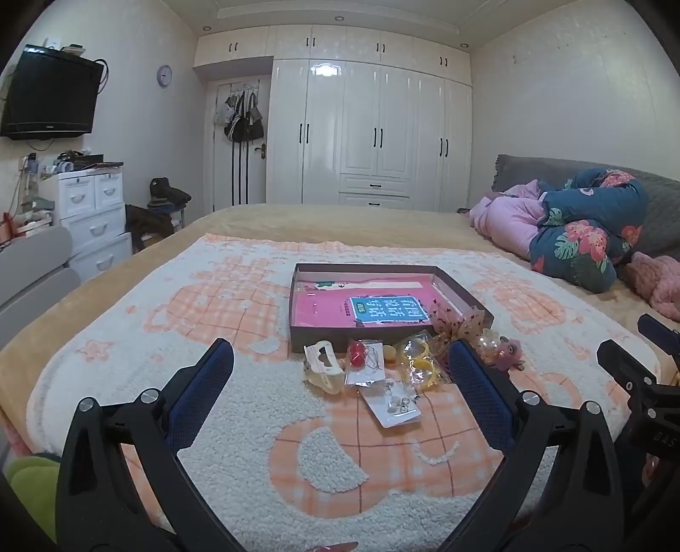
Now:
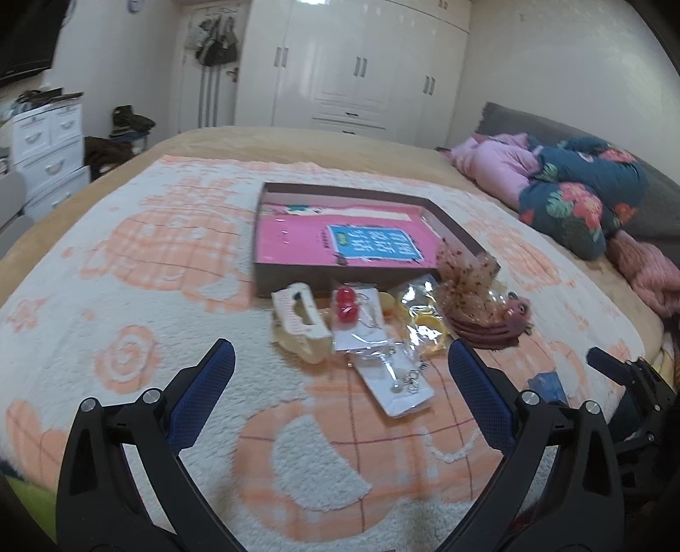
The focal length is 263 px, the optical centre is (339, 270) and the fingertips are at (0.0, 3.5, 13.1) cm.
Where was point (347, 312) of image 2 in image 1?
[356, 358]
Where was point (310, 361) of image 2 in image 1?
[330, 392]
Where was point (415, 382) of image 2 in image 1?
[407, 405]
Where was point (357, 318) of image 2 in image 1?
[364, 363]
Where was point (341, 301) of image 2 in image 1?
[353, 351]
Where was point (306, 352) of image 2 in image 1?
[327, 386]
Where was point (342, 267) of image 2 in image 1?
[359, 329]
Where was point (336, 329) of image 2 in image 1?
[349, 370]
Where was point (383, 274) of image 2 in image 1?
[392, 332]
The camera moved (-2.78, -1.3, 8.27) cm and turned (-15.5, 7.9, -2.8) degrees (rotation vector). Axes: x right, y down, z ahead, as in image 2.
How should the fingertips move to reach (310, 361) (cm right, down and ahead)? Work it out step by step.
In image 1: (330, 392)
Lens distortion: too large to triangulate
Depth ≈ 17.9 cm
Right of the camera ≈ -2.1 cm
Down from the camera ≈ 6.5 cm
From the fingertips = (right, down, depth) − fingertips = (-2.1, 6.5, 17.9) − (0.0, 3.5, 13.1) = (-2.1, 3.0, 4.8) cm
Between the fingers? no
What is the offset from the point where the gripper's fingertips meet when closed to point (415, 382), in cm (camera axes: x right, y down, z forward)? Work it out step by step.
In image 1: (407, 405)
Lens distortion: too large to triangulate
Depth ≈ 17.0 cm
Right of the camera ≈ 5.4 cm
Down from the camera ≈ 8.0 cm
From the fingertips = (right, down, depth) − fingertips = (5.4, 8.0, 17.0) − (0.0, 3.5, 13.1) = (5.4, 4.5, 3.9) cm
Between the fingers? no
